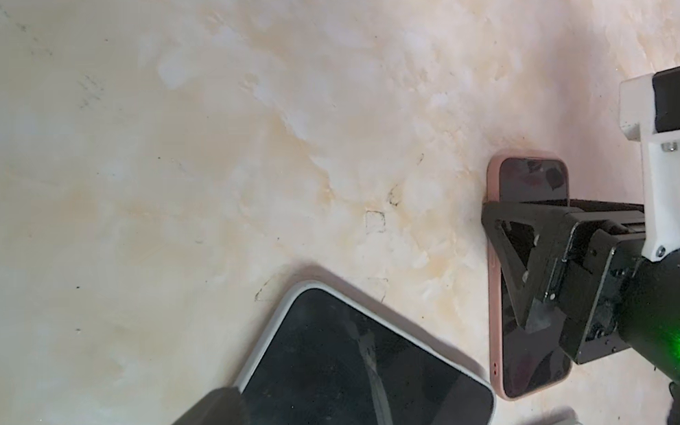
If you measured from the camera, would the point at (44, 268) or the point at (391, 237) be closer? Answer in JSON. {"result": "point at (44, 268)"}
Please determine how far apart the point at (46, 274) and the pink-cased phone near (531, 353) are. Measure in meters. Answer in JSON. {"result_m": 0.264}
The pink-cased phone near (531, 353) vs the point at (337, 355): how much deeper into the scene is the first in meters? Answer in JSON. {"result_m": 0.066}
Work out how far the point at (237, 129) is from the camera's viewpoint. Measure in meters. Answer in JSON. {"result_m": 0.228}
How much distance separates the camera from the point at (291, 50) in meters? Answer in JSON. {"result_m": 0.237}
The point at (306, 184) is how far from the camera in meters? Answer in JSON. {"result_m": 0.242}
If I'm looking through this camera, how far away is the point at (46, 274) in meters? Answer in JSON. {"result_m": 0.204}
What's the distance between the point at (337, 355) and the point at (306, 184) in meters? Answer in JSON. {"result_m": 0.080}
